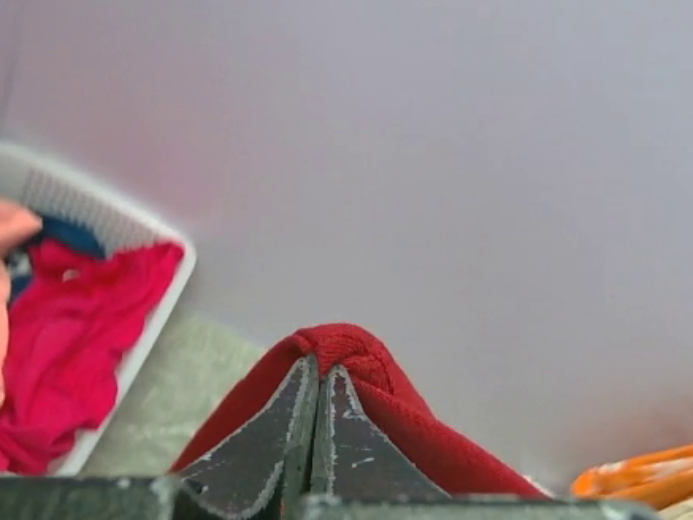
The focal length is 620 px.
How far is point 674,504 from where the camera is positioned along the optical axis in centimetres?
74.2

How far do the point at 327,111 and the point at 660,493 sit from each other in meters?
0.622

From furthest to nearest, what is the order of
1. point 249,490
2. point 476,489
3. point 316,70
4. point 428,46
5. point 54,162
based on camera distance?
point 54,162 → point 316,70 → point 428,46 → point 476,489 → point 249,490

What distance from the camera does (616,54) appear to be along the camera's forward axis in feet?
1.678

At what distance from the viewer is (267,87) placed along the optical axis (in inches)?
23.79

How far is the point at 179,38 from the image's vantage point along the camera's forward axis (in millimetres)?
591

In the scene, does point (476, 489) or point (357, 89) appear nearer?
point (476, 489)

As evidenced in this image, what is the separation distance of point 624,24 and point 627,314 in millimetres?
320

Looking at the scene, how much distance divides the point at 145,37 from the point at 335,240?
279 mm

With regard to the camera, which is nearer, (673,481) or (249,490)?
(249,490)

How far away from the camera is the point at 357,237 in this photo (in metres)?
0.694

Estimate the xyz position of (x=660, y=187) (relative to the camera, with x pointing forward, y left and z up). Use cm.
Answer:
(57.7, -29.1, 6.6)

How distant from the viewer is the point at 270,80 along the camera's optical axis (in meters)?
0.599

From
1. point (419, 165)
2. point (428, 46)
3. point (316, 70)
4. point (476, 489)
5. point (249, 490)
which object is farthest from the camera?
point (419, 165)

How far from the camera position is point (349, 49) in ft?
1.846

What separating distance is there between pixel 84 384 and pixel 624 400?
0.627m

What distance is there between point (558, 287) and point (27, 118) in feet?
2.007

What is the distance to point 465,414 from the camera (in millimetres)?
850

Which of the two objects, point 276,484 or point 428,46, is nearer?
point 276,484

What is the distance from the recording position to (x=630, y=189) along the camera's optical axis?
585 mm

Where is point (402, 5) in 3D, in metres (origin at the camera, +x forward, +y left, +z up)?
(0.527, -0.046, 0.210)

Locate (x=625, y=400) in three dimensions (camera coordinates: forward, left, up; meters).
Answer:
(0.765, -0.351, -0.176)

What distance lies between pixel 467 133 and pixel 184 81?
27.8 cm
